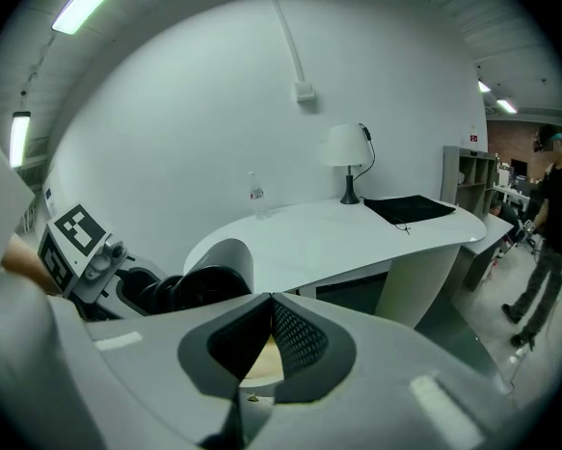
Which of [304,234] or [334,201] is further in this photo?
[334,201]

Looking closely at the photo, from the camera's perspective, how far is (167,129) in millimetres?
609

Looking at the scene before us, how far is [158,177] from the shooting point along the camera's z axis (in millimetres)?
716

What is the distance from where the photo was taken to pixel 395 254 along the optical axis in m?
0.313

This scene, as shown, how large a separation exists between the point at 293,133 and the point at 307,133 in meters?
0.068

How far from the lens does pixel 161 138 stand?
62.5cm

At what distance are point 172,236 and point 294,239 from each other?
90.3 centimetres

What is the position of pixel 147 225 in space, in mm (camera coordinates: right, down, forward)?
(-979, 8, 841)

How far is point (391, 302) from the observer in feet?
1.975

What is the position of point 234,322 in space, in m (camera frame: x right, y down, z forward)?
(-0.023, 0.049, 0.063)

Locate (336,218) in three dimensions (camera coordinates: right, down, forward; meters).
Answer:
(0.224, -0.027, 0.564)

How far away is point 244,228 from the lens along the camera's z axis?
633mm

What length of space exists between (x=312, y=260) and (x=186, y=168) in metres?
0.819

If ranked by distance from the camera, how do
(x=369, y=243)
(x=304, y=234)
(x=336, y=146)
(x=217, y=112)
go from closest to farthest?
(x=369, y=243)
(x=304, y=234)
(x=336, y=146)
(x=217, y=112)

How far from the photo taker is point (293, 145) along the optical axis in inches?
26.86

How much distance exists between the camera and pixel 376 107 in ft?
1.917

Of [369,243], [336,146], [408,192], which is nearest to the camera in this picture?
[369,243]

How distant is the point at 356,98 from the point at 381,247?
763 mm

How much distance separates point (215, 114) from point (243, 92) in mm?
179

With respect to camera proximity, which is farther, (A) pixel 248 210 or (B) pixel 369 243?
(A) pixel 248 210

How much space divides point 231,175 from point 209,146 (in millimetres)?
201

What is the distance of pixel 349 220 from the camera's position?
52.9 cm
